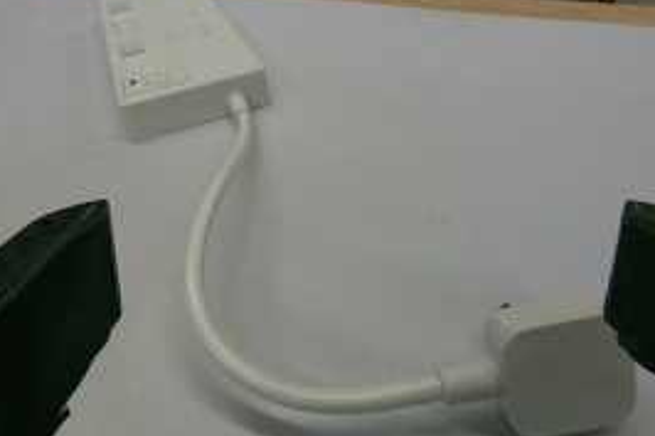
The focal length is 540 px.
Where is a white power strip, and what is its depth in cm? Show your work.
Pixel: (183, 60)
Edges: (111, 68), (240, 36)
Apparent span = sqrt((240 - 111)^2 + (68 - 36)^2) = 133 px
Actual span: about 8.3 cm
Distance from the camera = focal length * actual span / apparent span = 540 * 8.3 / 133 = 33.7 cm
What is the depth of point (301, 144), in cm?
29.0
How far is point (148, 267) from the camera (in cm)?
22.7
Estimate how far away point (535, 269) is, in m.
0.207
